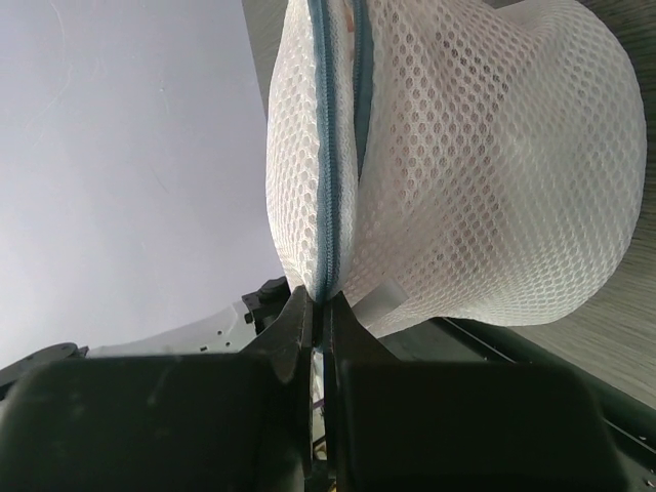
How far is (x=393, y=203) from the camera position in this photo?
0.405 ft

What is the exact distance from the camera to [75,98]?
2.188 ft

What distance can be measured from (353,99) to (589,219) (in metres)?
0.099

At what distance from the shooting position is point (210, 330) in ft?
1.625

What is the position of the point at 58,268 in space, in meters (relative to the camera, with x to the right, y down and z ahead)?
(-0.492, 0.041, 0.723)

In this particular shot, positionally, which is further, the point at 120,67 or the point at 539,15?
the point at 120,67

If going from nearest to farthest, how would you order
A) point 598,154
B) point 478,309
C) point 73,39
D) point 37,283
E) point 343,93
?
1. point 343,93
2. point 598,154
3. point 478,309
4. point 73,39
5. point 37,283

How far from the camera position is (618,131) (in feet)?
0.450

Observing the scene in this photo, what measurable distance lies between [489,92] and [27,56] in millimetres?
777

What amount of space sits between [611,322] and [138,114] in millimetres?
744

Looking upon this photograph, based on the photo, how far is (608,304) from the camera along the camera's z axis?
0.209m

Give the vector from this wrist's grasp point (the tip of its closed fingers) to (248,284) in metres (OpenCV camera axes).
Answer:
(-0.169, 0.065, 0.703)

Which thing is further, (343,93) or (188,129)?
(188,129)

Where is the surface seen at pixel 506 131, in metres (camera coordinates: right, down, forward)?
(0.057, -0.037, 0.129)

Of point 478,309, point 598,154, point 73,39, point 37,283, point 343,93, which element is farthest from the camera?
point 37,283

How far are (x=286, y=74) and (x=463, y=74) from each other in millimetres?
55

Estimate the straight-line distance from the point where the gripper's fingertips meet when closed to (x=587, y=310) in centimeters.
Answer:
16.5

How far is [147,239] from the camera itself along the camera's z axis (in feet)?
2.495

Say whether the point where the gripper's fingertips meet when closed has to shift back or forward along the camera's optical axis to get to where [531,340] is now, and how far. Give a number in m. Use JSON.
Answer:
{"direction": "forward", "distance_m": 0.121}

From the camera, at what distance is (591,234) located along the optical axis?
0.146 meters

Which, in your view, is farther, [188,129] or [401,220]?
[188,129]

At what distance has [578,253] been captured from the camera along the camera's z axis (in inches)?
5.84

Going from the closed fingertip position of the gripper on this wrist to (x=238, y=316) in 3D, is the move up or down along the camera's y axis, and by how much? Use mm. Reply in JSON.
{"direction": "down", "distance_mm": 71}

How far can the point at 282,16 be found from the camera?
0.534m

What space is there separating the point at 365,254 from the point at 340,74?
53 millimetres

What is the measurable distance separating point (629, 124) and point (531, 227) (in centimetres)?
4.8

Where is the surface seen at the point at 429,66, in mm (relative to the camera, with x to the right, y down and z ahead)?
(30, -53, 119)
